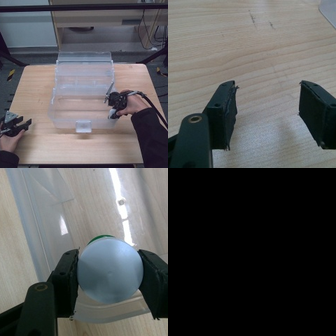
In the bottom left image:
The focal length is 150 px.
**Question:** Looking at the white bottle at (109, 274), how wide is it?
**Answer:** 3.7 centimetres or so.

